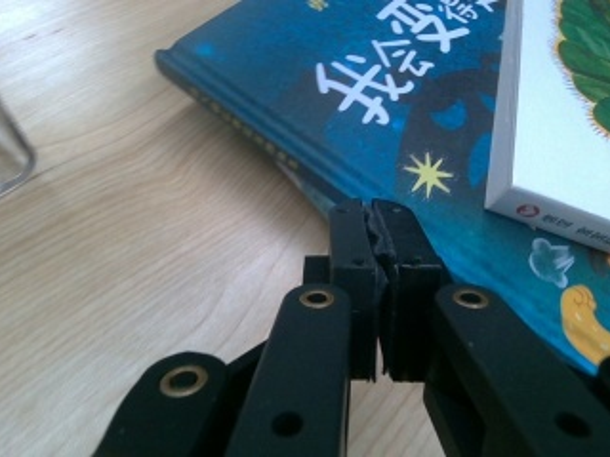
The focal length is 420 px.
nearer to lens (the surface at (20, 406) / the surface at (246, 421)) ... surface at (246, 421)
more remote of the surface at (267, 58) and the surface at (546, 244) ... surface at (267, 58)
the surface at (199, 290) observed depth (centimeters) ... 13.9
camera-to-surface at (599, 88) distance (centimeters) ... 14.6
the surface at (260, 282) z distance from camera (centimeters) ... 14.3
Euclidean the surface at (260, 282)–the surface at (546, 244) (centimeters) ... 9.5
